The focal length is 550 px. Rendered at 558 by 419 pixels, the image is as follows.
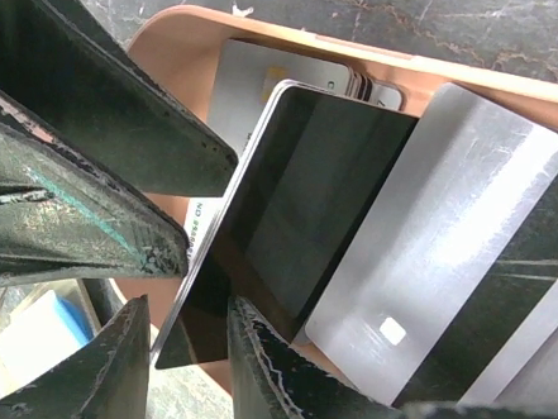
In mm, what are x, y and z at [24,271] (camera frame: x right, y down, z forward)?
(-64, 15, 129)

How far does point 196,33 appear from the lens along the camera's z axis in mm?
189

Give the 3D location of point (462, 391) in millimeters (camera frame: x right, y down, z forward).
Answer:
(45, 46, 142)

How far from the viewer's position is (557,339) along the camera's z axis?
0.13 m

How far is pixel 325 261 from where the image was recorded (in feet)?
0.52

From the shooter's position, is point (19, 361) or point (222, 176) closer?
point (222, 176)

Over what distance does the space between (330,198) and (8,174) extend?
0.260 ft

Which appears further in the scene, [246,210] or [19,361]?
[19,361]

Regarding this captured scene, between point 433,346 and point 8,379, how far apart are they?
34.7 centimetres

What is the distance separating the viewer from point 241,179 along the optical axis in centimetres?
12.4

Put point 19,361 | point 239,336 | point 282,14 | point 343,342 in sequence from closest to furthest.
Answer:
point 239,336 < point 343,342 < point 282,14 < point 19,361

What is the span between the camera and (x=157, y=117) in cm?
15.2

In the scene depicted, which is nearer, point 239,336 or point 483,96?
point 239,336

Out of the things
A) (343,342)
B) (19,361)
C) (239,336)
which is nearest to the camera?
(239,336)

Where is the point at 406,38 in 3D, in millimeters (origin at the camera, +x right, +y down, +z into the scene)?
(35, -47, 163)

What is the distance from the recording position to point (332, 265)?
0.16 m

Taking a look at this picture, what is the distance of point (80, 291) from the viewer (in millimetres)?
268

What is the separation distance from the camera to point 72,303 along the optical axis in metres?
0.27

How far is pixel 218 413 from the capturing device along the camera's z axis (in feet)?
0.73

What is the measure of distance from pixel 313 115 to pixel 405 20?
5.5 centimetres

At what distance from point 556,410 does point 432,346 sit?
4.56 inches

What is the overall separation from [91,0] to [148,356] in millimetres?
212
